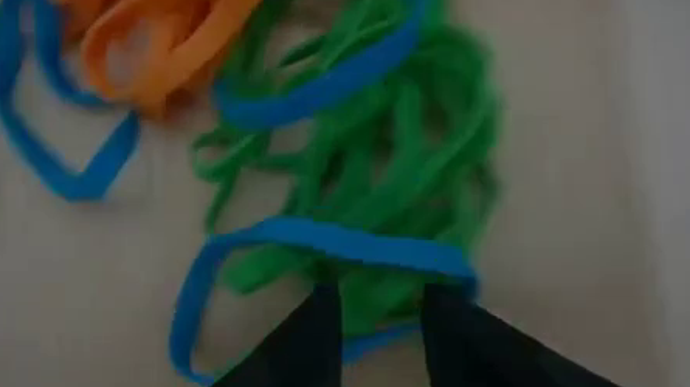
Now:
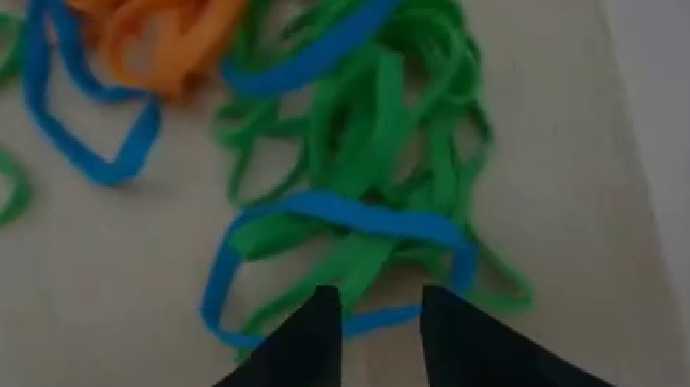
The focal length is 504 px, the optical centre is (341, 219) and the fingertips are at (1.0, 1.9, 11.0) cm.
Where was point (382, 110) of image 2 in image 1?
[387, 154]
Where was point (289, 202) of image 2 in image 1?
[276, 225]
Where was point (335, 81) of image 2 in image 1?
[338, 119]
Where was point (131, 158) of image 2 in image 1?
[101, 171]
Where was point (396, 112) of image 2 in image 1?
[402, 156]
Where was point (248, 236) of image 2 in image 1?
[226, 259]
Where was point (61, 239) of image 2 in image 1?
[9, 250]
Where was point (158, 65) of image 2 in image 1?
[142, 78]
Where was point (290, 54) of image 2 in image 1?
[290, 86]
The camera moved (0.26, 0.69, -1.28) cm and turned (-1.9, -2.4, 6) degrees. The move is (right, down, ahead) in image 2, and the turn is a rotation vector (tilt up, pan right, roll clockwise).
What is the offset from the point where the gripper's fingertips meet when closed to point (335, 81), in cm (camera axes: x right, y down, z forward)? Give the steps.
Match in image 1: (338, 119)
Lens distortion: small, but the shift is too small to rely on once the turn is undone
Estimated depth ≈ 13.4 cm
Right of the camera = (x − centre x) × depth / focal length = (335 − 341) × 13.4 / 504 = -0.2 cm
Down from the camera = (y − centre y) × depth / focal length = (81 − 219) × 13.4 / 504 = -3.7 cm
From the fingertips = (right, down, depth) − fingertips = (-0.2, -3.7, 13.4) − (1.0, 1.9, 11.0) = (-1.2, -5.6, 2.4) cm
Between the fingers? no
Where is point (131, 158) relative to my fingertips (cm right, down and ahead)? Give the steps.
Match in image 1: (101, 171)
Lens distortion: small
With the camera's turn undone = (101, 171) rotated by (1.9, 2.4, -6) degrees = (121, 179)
Parallax in y = 179 − 158 = 21 px
Pixels from centre = 179 − 219 = -40 px
Depth = (focal length × move down − pixels from centre × move ahead) / parallax = (504 × 0.69 − (-40) × (-1.28)) / 21 = (347.76 − 51.2) / 21 = 296.56 / 21 = 14.1 cm
Right of the camera = (x − centre x) × depth / focal length = (131 − 341) × 14.1 / 504 = -5.9 cm
Down from the camera = (y − centre y) × depth / focal length = (158 − 219) × 14.1 / 504 = -1.7 cm
From the fingertips = (right, down, depth) − fingertips = (-5.9, -1.7, 14.1) − (1.0, 1.9, 11.0) = (-6.9, -3.6, 3.1) cm
Between the fingers? no
